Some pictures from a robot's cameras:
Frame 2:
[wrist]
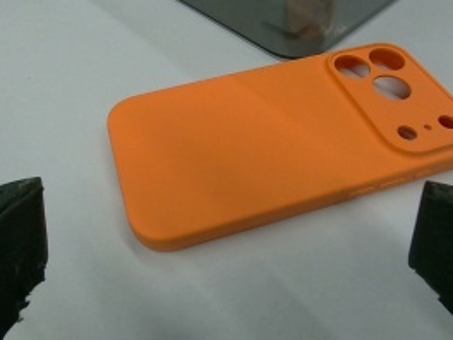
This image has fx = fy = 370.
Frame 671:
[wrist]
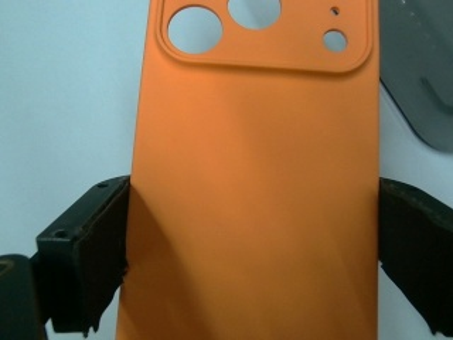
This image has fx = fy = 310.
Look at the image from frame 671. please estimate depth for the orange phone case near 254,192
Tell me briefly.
About 8.0 cm from the camera.

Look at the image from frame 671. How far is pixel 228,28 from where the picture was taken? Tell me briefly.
Estimated at 8.3 cm.

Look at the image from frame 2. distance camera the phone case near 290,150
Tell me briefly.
15.4 cm from the camera.

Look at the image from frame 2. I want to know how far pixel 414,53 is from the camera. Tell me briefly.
21.2 cm, roughly.

